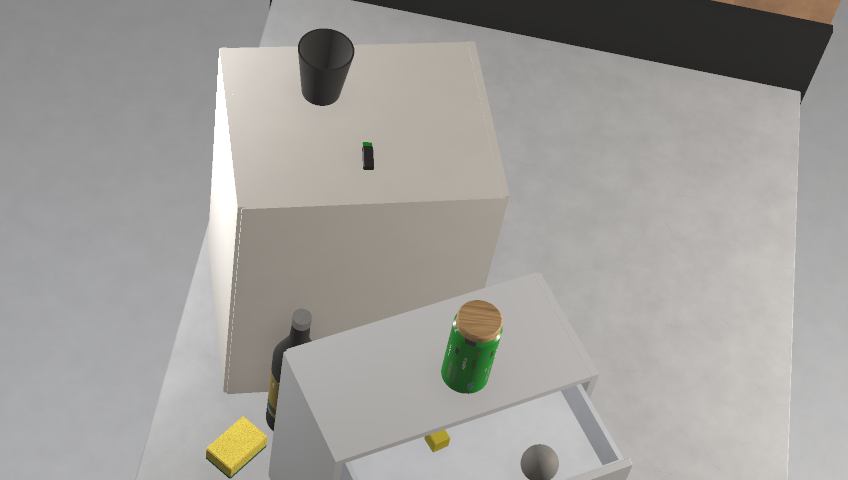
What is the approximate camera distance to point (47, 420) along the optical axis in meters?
4.019

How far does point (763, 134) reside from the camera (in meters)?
3.553

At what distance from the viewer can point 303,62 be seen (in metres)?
2.699

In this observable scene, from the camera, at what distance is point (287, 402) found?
107.34 inches

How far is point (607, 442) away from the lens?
268.8 cm

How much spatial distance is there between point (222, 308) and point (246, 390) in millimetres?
157

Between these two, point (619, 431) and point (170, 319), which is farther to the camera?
point (170, 319)

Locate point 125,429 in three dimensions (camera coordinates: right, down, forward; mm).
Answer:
(-663, 421, 4031)

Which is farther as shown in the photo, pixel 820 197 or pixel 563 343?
pixel 820 197

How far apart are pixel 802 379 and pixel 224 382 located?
1.821m

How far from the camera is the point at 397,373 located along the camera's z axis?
2673mm

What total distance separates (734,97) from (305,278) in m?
1.180

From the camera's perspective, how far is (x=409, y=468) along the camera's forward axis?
2.680 meters

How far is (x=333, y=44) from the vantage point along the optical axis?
2756 millimetres

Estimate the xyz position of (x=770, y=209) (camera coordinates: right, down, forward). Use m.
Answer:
(0.657, -0.058, 3.441)

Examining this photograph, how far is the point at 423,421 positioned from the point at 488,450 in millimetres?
140

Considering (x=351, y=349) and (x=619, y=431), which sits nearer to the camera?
(x=351, y=349)
